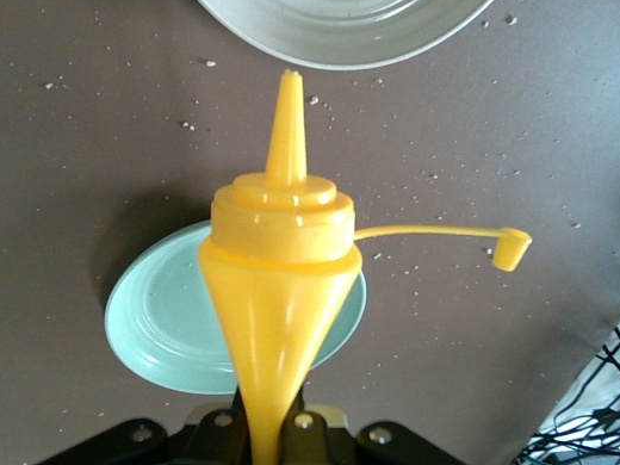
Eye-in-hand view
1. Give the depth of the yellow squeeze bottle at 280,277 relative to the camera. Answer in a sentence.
From where the picture was taken, the yellow squeeze bottle at 280,277 is about 11.2 cm away.
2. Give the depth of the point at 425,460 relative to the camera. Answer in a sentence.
From where the picture was taken, the point at 425,460 is about 10.2 cm away.
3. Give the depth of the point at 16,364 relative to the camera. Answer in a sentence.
From where the picture was taken, the point at 16,364 is about 36.9 cm away.
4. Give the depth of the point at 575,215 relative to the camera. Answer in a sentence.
From where the picture was taken, the point at 575,215 is about 41.2 cm away.
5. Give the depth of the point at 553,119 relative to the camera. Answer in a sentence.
From where the picture was taken, the point at 553,119 is about 33.5 cm away.
